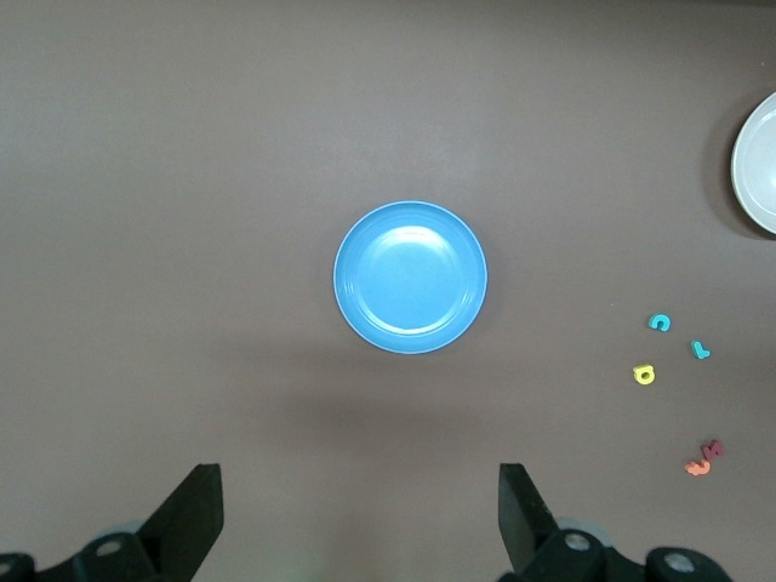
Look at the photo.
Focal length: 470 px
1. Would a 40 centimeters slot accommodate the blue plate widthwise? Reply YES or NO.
YES
